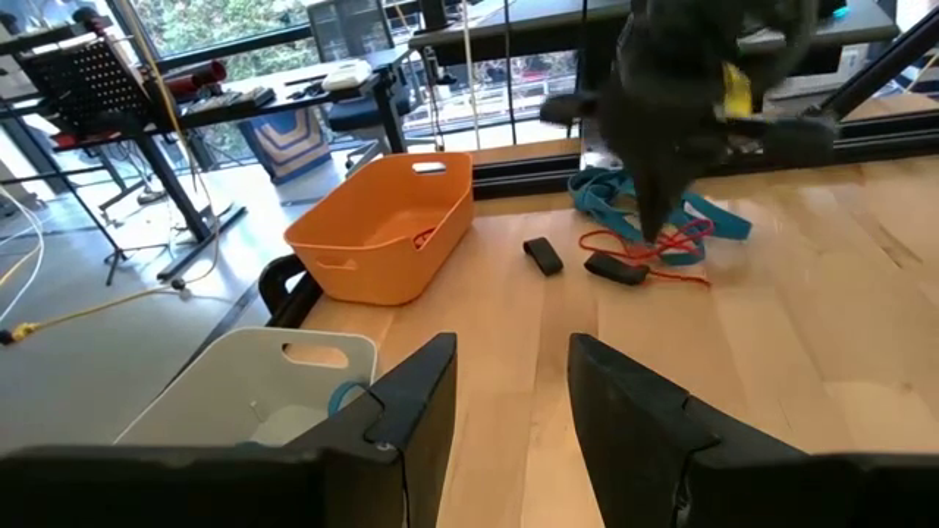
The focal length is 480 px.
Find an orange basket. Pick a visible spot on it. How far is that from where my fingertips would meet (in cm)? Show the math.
Where the fingertips would meet: pixel (517, 351), depth ≈ 11.0 cm
Orange basket: pixel (396, 257), depth ≈ 42.1 cm
Forward = object depth - fingertip depth = 42.1 - 11.0 = 31.1 cm
Right of the fingertips ≈ -7.8 cm
Down from the fingertips ≈ -2.9 cm
Total distance = sqrt(forward^2 + right^2 + down^2) = sqrt(31.1^2 + (-7.8)^2 + (-2.9)^2) = 32.2 cm
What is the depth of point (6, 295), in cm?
280.0
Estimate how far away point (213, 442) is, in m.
0.335
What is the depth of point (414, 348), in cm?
40.7
